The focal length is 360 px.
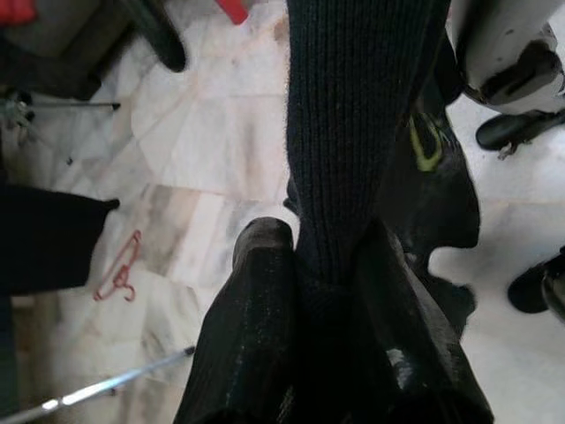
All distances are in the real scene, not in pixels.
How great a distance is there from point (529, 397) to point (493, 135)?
0.484m

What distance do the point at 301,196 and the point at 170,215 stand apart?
117.7 cm

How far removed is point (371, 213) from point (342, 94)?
22 mm

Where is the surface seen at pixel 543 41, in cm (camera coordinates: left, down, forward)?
(-25.3, -16.6, 34.5)

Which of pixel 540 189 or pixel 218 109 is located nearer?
pixel 540 189

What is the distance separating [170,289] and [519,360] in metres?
0.929

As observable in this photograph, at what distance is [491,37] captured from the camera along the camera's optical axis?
0.944 feet

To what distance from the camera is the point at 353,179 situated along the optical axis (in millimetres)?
61

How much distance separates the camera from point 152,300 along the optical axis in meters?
1.167

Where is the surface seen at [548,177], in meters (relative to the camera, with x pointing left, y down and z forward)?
(-0.489, -0.061, 0.653)

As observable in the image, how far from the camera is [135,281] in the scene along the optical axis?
1.231 m

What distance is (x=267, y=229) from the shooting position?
0.267 feet

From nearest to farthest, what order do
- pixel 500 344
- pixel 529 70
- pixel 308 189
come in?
pixel 308 189, pixel 529 70, pixel 500 344

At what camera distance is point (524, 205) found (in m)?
0.667

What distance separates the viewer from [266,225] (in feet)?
0.276

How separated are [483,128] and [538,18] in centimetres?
49.7

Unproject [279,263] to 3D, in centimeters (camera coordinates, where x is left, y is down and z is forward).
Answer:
(0.1, 1.0, 6.7)

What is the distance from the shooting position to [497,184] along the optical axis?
2.294 ft

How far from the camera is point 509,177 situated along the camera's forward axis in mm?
689

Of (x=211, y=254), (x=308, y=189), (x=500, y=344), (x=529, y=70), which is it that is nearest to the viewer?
(x=308, y=189)

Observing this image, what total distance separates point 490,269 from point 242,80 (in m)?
0.849

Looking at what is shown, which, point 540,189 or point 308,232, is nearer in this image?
point 308,232

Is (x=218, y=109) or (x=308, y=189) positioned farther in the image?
(x=218, y=109)
